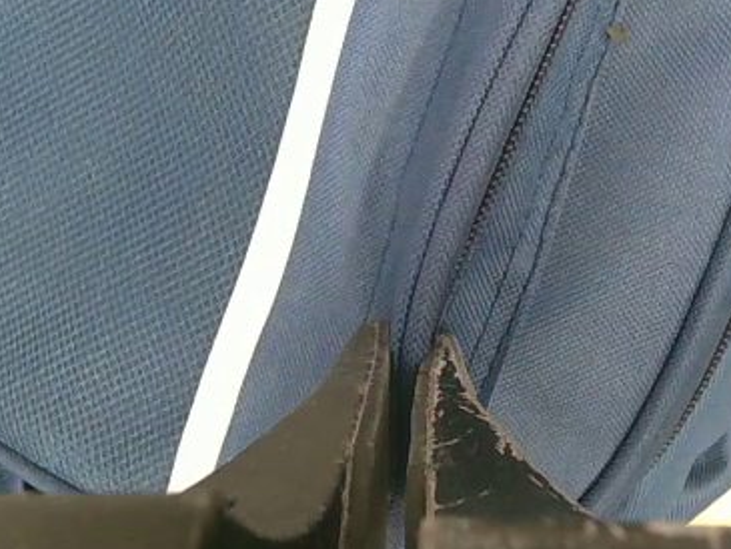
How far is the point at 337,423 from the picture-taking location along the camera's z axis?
0.315 feet

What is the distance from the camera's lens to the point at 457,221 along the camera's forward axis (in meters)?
0.14

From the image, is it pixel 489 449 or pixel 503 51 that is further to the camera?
pixel 503 51

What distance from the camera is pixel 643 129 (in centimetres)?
14.2

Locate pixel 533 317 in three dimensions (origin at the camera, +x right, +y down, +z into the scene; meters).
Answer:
(0.032, 0.008, 0.148)

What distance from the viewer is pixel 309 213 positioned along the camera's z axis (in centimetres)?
14.7

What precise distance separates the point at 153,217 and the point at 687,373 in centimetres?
11.4

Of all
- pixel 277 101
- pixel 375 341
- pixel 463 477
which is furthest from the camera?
pixel 277 101

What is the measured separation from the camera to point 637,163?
5.65 inches

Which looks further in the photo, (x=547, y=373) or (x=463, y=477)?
(x=547, y=373)

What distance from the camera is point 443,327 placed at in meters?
0.14

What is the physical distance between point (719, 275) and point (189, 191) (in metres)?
0.11

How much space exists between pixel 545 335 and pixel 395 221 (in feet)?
0.12

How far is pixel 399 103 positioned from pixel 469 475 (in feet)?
0.25

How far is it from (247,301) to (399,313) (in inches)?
1.27

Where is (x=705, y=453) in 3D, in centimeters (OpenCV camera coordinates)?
(8.0, 4.3, 18.0)

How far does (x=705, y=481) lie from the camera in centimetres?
18.0

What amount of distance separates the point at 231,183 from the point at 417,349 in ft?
0.17

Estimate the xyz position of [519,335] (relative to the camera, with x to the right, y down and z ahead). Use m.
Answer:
(0.030, 0.012, 0.148)

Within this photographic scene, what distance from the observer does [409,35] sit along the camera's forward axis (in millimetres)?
138

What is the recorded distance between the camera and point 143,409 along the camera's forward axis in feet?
0.57

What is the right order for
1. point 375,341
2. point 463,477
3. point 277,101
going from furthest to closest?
point 277,101
point 375,341
point 463,477

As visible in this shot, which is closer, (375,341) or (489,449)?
(489,449)
